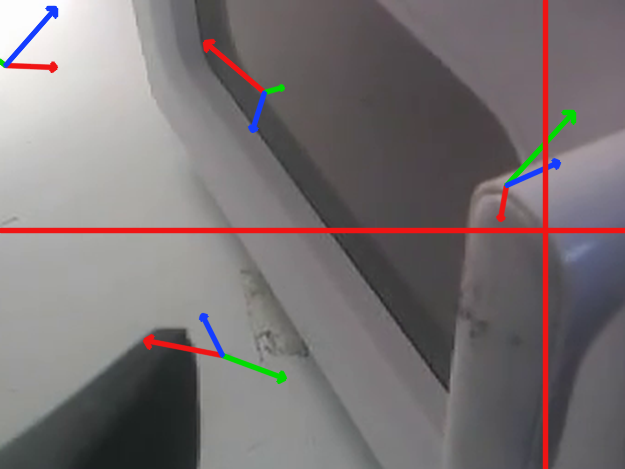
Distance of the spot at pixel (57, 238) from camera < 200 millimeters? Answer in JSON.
{"answer": false}

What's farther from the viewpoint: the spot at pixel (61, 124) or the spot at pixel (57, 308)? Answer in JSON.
{"answer": "spot at pixel (61, 124)"}

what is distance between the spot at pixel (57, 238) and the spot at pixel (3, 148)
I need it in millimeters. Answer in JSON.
{"answer_mm": 69}

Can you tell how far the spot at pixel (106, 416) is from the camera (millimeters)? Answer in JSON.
{"answer_mm": 96}

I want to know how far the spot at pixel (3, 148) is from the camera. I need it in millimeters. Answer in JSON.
{"answer_mm": 445}

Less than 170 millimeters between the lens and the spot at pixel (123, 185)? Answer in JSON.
{"answer": false}

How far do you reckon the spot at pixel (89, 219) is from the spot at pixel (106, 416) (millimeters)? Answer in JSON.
{"answer_mm": 323}

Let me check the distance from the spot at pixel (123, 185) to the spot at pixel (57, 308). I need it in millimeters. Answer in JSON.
{"answer_mm": 69}

